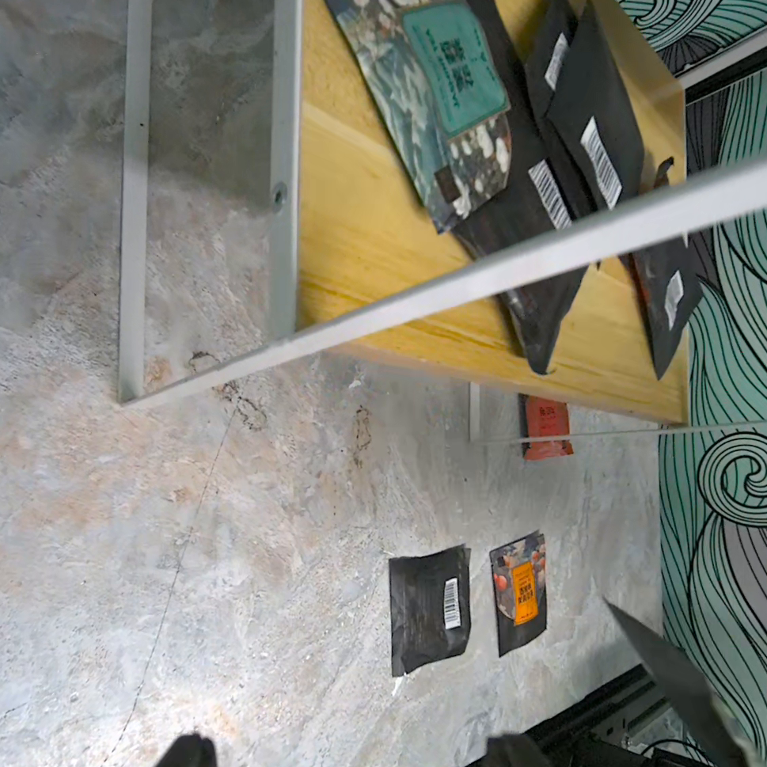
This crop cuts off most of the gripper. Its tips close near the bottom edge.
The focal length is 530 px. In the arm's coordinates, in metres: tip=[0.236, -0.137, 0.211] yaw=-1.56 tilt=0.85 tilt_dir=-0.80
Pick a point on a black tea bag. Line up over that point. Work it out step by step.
Black tea bag: at (427, 581)
Where the gripper would land: (74, 602)
Offset right in the image ≈ 0.241 m
Offset up in the image ≈ -0.011 m (measured in the arm's xy plane; from this camera angle, the point appears above the landing spot)
Image right, in the arm's axes = (cos(yaw), sin(yaw)) = (cos(-1.56), sin(-1.56)) = (0.011, -1.000)
Image up, in the arm's axes = (-sin(yaw), cos(yaw)) = (1.000, 0.011)
Move = offset right · image right + offset up · image up = 0.241 · (0.011, -1.000) + (-0.011) · (1.000, 0.011) = (-0.008, -0.241) m
Target = tip + move = (0.236, -0.137) + (-0.008, -0.241) = (0.228, -0.378) m
Length of the move = √((-0.008)² + (-0.241)²) = 0.241 m
Lined up before moving (within 0.02 m)? 0.241 ≥ 0.02, so no
